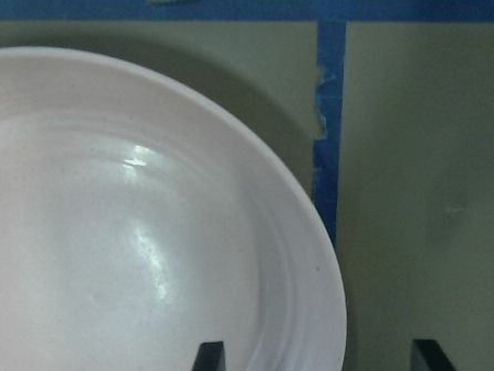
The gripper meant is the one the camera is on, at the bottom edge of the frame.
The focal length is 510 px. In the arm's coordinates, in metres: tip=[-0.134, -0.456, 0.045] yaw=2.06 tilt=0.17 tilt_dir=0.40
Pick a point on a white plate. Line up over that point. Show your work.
White plate: at (112, 226)
Going straight down, the gripper lands at: (311, 307)
Error right in the image ≈ -0.077 m
Error up in the image ≈ 0.030 m
Image right, in the arm's axes = (cos(yaw), sin(yaw)) = (cos(2.06), sin(2.06)) = (-0.470, 0.883)
Image up, in the arm's axes = (-sin(yaw), cos(yaw)) = (-0.883, -0.470)
Move = error right × image right + error up × image up = -0.077 × (-0.470, 0.883) + 0.030 × (-0.883, -0.470) = (0.010, -0.082) m
Target = tip + move = (-0.134, -0.456) + (0.010, -0.082) = (-0.124, -0.538) m
Length of the move = √(0.010² + (-0.082)²) = 0.083 m
Lined up before the move (within 0.02 m)? 0.083 ≥ 0.02, so no
